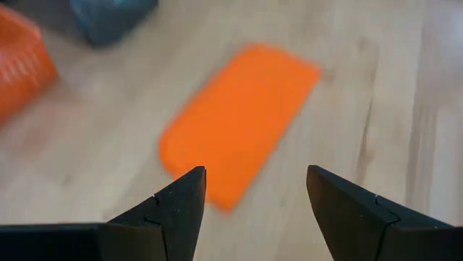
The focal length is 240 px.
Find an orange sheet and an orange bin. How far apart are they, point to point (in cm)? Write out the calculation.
Orange sheet: pixel (226, 131), depth ≈ 23.8 cm
Orange bin: pixel (27, 69), depth ≈ 22.3 cm
Offset in the image plane ≈ 19.9 cm
Depth offset = 23.8 - 22.3 = 1.5 cm
Distance = √(offset in the image plane² + depth offset²) = √(19.9² + 1.5²) = 20.0 cm
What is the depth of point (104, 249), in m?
0.04
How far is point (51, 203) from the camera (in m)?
0.20
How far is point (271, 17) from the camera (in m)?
0.33
